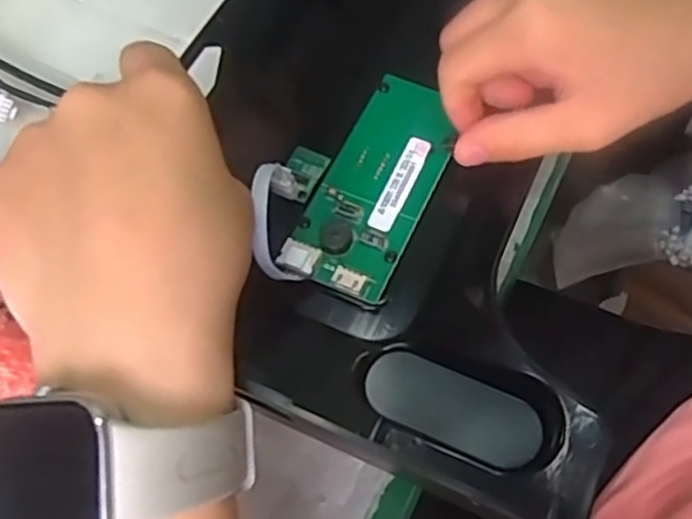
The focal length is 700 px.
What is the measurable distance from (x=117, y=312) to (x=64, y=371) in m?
0.019

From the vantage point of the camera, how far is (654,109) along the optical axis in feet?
0.861

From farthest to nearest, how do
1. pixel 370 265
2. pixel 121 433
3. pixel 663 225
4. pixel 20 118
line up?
pixel 663 225
pixel 20 118
pixel 370 265
pixel 121 433

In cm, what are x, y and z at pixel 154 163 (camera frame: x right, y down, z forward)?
(-5.5, -2.8, 21.2)

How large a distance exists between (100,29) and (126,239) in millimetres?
219

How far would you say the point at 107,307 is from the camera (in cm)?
19.2

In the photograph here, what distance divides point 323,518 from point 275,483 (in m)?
0.022

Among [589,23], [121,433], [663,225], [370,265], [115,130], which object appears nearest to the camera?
[121,433]

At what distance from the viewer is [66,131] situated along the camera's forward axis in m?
0.220

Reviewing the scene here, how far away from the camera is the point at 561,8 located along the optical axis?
24.7 cm

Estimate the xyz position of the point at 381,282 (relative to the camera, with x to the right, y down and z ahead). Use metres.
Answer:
(0.015, 0.009, 0.289)

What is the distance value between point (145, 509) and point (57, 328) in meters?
0.054

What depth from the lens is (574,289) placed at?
3.223 ft

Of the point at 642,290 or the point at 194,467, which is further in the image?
the point at 642,290

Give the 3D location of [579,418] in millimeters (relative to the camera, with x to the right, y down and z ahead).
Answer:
(84, 57, 249)

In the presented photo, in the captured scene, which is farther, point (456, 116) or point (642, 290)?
point (642, 290)

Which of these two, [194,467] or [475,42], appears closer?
[194,467]

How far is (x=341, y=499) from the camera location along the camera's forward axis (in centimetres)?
26.6

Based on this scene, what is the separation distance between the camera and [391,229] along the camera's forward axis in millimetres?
300

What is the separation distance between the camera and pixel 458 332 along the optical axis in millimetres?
279

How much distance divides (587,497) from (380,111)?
0.188 metres

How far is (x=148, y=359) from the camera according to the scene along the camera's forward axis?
0.614 ft

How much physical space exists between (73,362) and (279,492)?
4.18 inches
